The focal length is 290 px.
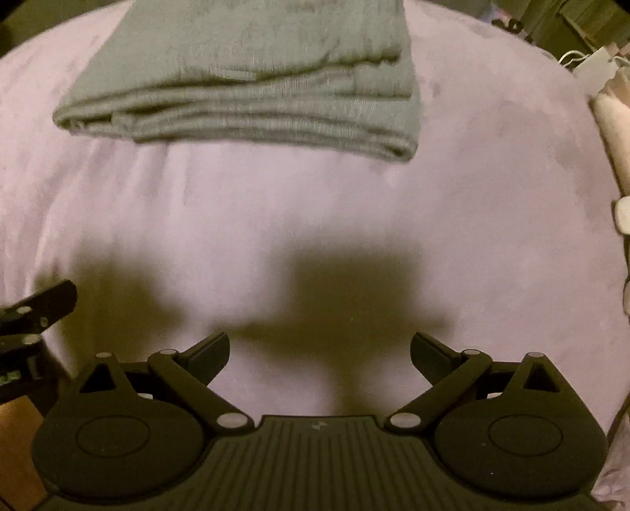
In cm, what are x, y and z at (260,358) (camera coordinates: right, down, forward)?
(-4.2, 6.2, 19.2)

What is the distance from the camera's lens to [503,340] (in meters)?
0.21

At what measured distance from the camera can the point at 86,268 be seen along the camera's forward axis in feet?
0.60

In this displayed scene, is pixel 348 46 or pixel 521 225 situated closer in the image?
pixel 348 46

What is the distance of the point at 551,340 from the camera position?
8.45 inches

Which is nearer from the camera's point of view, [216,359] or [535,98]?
[216,359]

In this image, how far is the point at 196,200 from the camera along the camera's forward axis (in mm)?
204

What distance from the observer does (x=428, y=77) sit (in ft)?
0.83

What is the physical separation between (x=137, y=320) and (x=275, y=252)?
0.12m

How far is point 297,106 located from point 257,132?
0.04 m

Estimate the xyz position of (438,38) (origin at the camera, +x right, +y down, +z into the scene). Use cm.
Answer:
(15.9, -31.1, 27.8)

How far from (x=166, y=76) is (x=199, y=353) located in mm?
215

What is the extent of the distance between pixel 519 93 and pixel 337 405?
42.7 centimetres

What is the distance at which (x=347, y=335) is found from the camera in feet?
0.66

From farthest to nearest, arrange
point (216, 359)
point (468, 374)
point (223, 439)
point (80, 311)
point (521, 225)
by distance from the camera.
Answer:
1. point (521, 225)
2. point (80, 311)
3. point (216, 359)
4. point (468, 374)
5. point (223, 439)

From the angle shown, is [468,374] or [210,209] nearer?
[468,374]

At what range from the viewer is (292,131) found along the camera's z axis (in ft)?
0.71

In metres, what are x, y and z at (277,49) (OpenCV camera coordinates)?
(-0.037, -0.183, 0.191)

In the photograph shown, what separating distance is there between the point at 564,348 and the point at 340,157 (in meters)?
0.29

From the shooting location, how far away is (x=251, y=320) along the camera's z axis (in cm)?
19.5

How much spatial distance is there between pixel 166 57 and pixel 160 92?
39mm

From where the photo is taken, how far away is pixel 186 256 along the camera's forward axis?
7.73 inches

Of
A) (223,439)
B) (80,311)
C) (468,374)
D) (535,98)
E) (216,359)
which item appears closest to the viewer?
(223,439)
